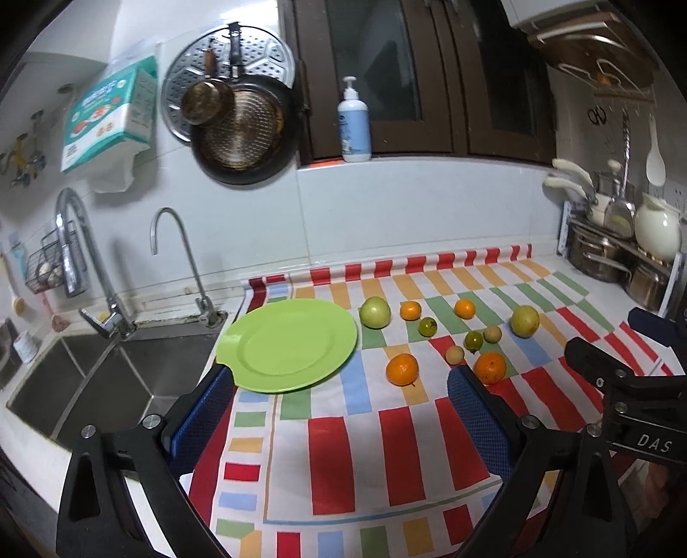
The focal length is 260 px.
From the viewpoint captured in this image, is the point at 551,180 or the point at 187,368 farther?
the point at 551,180

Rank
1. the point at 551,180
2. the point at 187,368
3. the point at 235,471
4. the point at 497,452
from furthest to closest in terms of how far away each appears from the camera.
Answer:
the point at 551,180 > the point at 187,368 > the point at 235,471 > the point at 497,452

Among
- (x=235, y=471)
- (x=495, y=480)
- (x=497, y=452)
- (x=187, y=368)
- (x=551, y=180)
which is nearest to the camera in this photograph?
(x=497, y=452)

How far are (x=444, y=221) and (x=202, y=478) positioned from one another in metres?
0.63

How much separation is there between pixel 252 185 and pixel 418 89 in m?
0.44

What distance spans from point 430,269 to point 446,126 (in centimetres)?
35.4

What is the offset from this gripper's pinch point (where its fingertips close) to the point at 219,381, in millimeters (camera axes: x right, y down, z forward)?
(-48, 1, -38)

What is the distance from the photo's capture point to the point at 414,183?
50.4 centimetres

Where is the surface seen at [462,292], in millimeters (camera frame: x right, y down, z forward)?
(238, 2, 477)

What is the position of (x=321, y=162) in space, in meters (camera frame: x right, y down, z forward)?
(-0.040, -0.280, 0.521)

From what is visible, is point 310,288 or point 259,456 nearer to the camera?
point 259,456

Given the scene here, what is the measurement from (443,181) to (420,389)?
1.417 ft

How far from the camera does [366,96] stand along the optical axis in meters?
0.47

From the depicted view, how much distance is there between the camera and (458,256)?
0.56 m

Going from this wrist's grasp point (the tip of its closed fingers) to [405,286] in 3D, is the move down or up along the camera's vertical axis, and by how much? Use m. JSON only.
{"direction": "up", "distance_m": 0.045}

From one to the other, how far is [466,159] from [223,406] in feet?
2.13

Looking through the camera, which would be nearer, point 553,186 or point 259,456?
point 259,456

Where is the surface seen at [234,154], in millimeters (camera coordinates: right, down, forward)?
(-194, -250, 407)

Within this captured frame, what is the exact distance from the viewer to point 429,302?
0.47 m

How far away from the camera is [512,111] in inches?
18.70

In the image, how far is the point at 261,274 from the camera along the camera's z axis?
0.56m

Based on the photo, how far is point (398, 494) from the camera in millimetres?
185

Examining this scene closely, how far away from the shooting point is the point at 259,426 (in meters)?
0.27

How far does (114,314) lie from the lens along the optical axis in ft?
1.50

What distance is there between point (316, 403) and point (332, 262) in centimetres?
33.4

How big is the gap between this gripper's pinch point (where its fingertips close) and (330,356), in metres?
0.23

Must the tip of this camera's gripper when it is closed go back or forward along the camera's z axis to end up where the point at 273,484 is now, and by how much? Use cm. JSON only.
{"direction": "forward", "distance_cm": 7.3}
